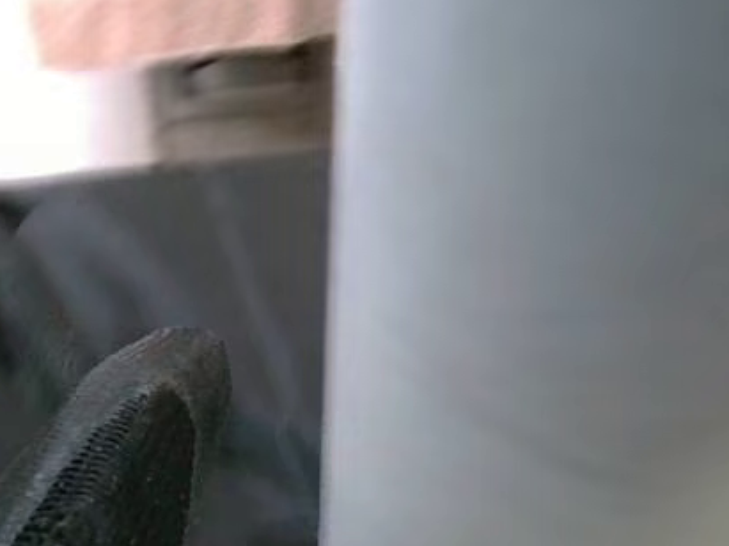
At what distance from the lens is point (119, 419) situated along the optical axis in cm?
7.0

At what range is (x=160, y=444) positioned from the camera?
7.4cm

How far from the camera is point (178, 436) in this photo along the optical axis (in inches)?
3.07

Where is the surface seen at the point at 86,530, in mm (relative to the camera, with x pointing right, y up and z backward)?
(-24, -22, -63)

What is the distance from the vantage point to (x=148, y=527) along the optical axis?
72 millimetres

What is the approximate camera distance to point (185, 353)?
0.085 metres

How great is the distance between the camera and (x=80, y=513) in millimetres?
62

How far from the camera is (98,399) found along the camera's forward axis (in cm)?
7.3

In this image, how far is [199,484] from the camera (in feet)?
0.275

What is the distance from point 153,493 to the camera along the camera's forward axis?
0.073 m
